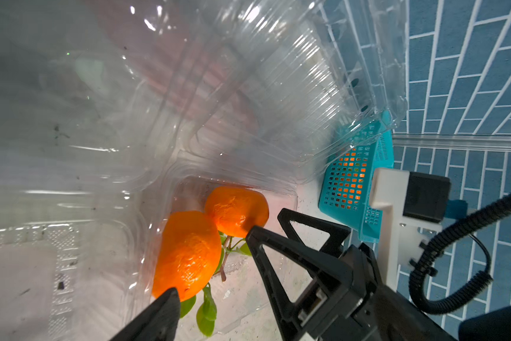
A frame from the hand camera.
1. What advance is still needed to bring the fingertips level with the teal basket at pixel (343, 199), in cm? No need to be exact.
About 29 centimeters, forward only.
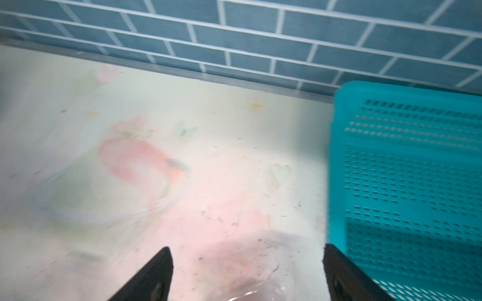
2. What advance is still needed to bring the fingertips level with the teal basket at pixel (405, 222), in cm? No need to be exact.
About 14 centimeters, forward only.
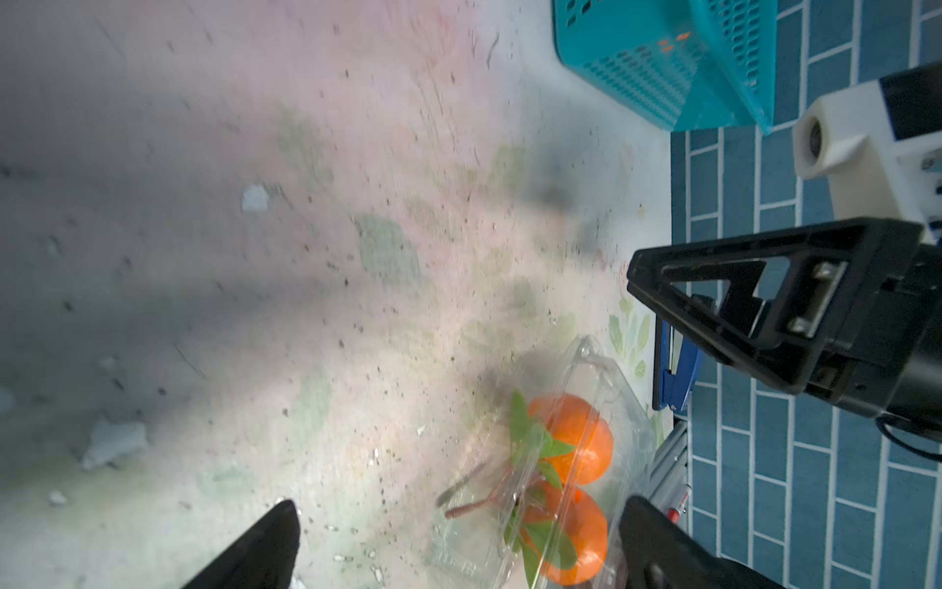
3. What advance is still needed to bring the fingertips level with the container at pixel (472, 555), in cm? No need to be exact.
About 7 centimeters, forward only.
